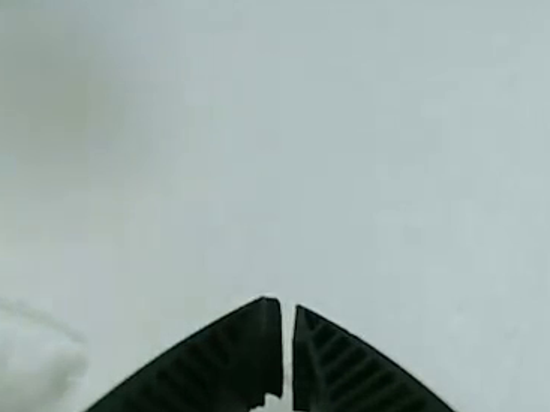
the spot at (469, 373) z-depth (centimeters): 23
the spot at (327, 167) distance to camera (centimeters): 23
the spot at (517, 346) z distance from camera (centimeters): 23
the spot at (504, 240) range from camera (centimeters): 23
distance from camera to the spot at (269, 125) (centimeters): 22
